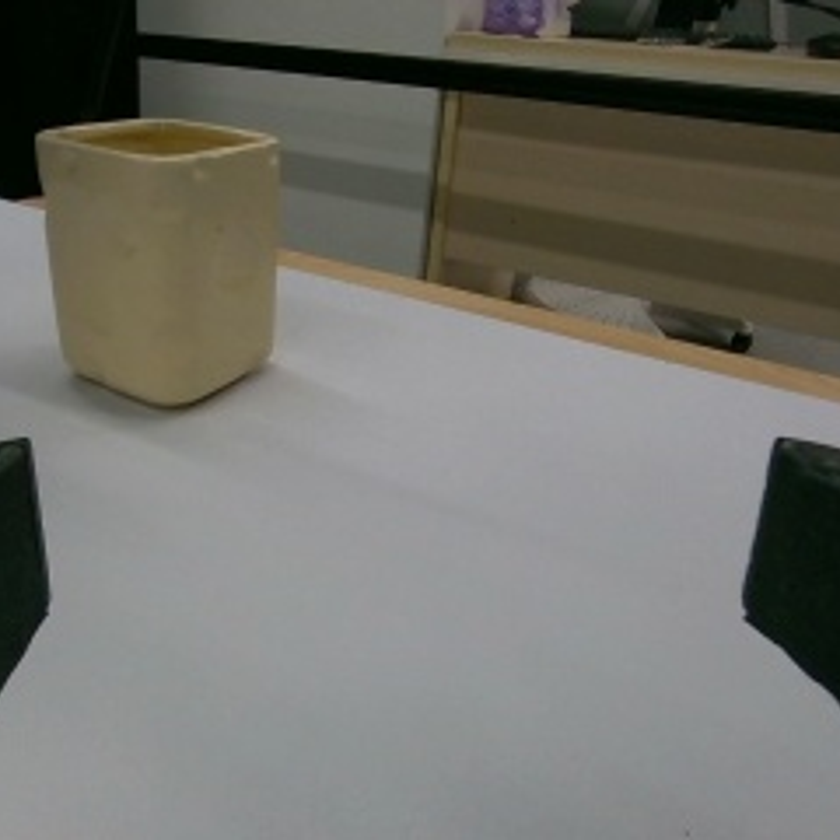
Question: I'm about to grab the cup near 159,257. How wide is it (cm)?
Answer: 9.7

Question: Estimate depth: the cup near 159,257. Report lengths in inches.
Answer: 11.8

